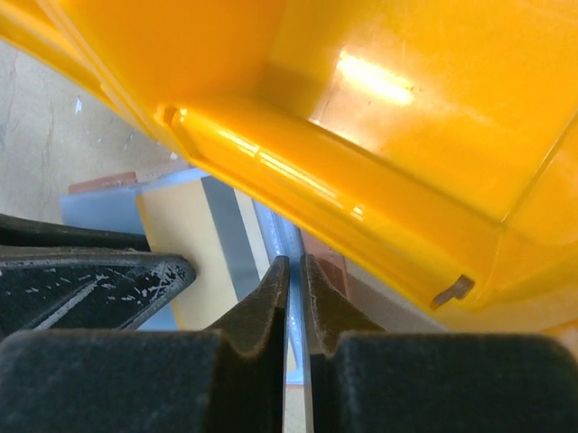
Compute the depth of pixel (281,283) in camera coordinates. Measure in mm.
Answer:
111 millimeters
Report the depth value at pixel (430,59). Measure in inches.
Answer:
4.7 inches
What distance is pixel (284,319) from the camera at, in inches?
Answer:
3.3 inches
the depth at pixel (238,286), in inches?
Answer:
6.8 inches
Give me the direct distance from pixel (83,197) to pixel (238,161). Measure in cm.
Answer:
12.2 centimeters
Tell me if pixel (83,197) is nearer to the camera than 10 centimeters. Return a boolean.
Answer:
false
